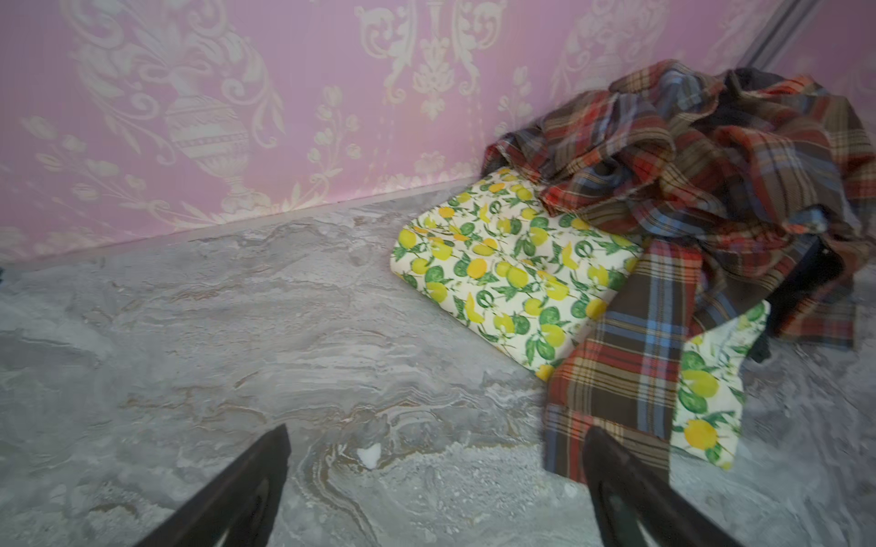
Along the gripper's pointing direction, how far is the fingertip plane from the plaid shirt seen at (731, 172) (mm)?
Approximately 224 millimeters

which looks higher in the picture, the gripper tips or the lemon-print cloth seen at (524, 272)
The lemon-print cloth seen at (524, 272)

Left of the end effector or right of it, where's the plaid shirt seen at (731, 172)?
Right

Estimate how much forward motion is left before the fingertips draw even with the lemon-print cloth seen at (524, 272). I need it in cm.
Approximately 24.0 centimeters

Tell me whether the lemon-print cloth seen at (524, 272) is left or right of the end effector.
Right

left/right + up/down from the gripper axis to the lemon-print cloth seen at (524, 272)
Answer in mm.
Right 103 millimeters, down 68 millimeters

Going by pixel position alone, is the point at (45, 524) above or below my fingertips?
Below

